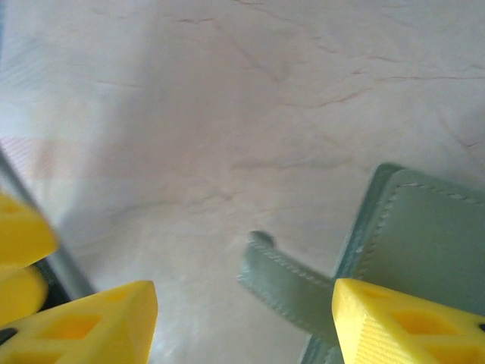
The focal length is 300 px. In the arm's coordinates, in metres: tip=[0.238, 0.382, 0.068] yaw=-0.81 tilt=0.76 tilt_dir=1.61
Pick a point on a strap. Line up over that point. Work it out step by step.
Strap: at (289, 287)
Where the gripper would land: (279, 276)
Offset right in the image ≈ 0.004 m
Offset up in the image ≈ -0.003 m
Image right, in the arm's axes = (cos(yaw), sin(yaw)) = (cos(-0.81), sin(-0.81)) = (0.689, -0.724)
Image up, in the arm's axes = (-sin(yaw), cos(yaw)) = (0.724, 0.689)
Move = offset right × image right + offset up × image up = 0.004 × (0.689, -0.724) + (-0.003) × (0.724, 0.689) = (0.001, -0.005) m
Goal = tip + move = (0.238, 0.382) + (0.001, -0.005) = (0.239, 0.377) m
Length of the move = √(0.001² + (-0.005)²) = 0.005 m
Lined up already (within 0.02 m)? 0.005 < 0.02, so yes
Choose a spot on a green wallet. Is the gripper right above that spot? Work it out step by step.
Green wallet: at (417, 242)
Where the gripper would land: (279, 276)
Offset right in the image ≈ 0.044 m
Offset up in the image ≈ 0.016 m
Image right, in the arm's axes = (cos(yaw), sin(yaw)) = (cos(-0.81), sin(-0.81)) = (0.689, -0.724)
Image up, in the arm's axes = (-sin(yaw), cos(yaw)) = (0.724, 0.689)
Move = offset right × image right + offset up × image up = 0.044 × (0.689, -0.724) + 0.016 × (0.724, 0.689) = (0.042, -0.021) m
Goal = tip + move = (0.238, 0.382) + (0.042, -0.021) = (0.280, 0.361) m
Length of the move = √(0.042² + (-0.021)²) = 0.047 m
Lined up (within 0.02 m)? 0.047 ≥ 0.02, so no
